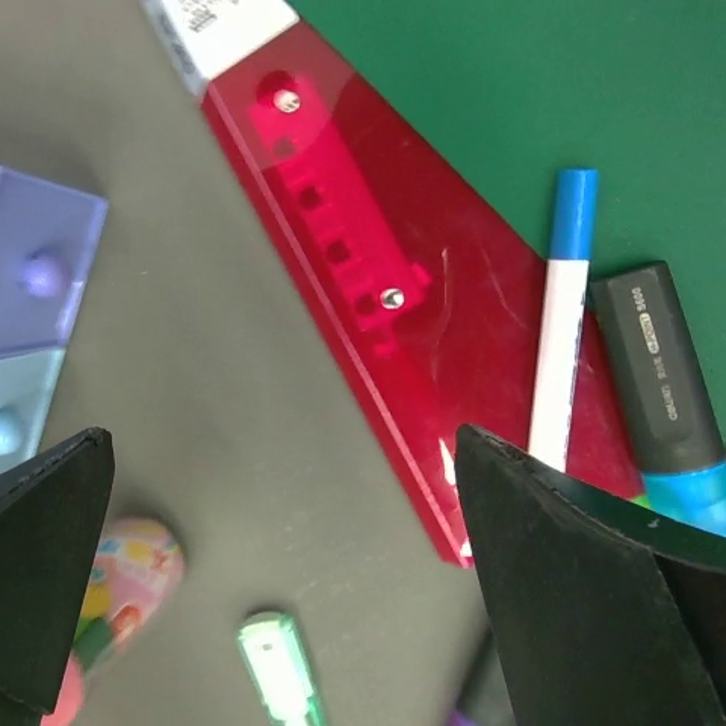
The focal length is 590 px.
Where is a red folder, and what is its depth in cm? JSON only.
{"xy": [390, 348], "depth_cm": 23.5}
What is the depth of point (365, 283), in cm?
23.2
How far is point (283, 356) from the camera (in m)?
0.261
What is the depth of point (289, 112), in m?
0.227
